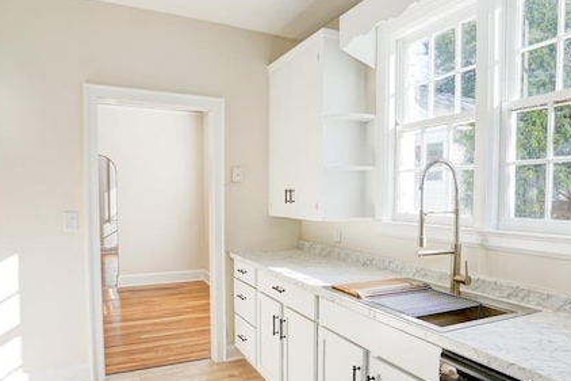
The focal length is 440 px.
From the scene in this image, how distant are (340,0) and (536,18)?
142 centimetres

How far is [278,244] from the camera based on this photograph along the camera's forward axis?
3.72 metres

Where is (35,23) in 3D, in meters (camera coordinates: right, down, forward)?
(-1.59, -1.06, 3.10)

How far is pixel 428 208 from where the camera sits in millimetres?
2448

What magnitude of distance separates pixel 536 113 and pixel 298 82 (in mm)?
1694

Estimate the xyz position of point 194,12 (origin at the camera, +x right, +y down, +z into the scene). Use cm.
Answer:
(-64, -127, 337)

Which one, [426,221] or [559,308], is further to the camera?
[426,221]

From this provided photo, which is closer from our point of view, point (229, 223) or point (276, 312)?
point (276, 312)

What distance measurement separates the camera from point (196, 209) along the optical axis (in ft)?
22.5

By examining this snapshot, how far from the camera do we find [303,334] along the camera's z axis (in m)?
2.36

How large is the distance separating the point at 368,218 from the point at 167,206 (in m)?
4.48

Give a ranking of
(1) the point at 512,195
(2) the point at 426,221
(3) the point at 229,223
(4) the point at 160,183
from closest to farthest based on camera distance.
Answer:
(1) the point at 512,195 → (2) the point at 426,221 → (3) the point at 229,223 → (4) the point at 160,183

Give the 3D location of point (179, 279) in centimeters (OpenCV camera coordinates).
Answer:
(-156, 134, 669)

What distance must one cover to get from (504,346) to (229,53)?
2982mm

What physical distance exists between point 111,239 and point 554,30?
691cm

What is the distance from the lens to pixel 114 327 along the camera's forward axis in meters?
4.48

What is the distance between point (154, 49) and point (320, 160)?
151 centimetres

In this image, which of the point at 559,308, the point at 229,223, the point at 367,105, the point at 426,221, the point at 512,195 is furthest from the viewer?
the point at 229,223

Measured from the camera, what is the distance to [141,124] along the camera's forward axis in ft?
21.6

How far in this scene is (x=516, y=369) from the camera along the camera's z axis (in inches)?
44.5

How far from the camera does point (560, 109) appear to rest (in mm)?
1758

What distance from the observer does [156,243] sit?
261 inches

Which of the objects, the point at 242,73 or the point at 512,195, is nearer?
the point at 512,195
